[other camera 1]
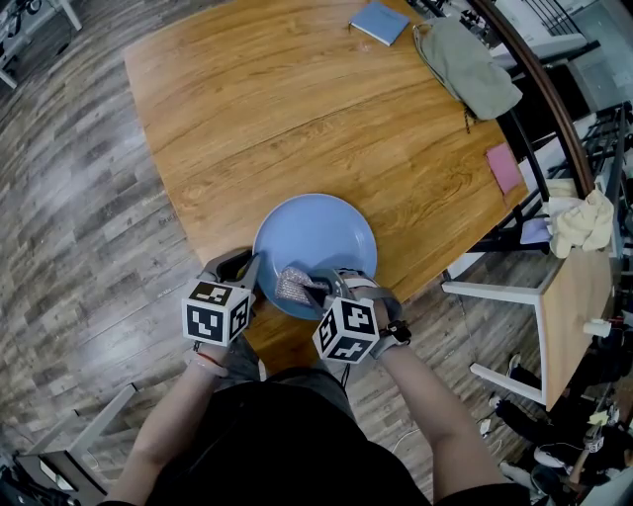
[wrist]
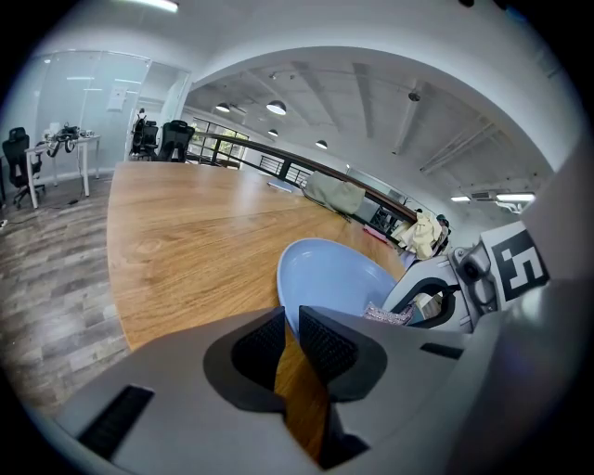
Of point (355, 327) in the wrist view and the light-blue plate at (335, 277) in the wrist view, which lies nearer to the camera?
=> Point (355, 327) in the wrist view.
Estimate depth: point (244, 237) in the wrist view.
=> 0.229 m.
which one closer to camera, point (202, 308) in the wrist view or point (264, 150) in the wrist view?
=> Point (202, 308) in the wrist view.
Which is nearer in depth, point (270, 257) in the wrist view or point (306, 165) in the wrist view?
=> Point (270, 257) in the wrist view.
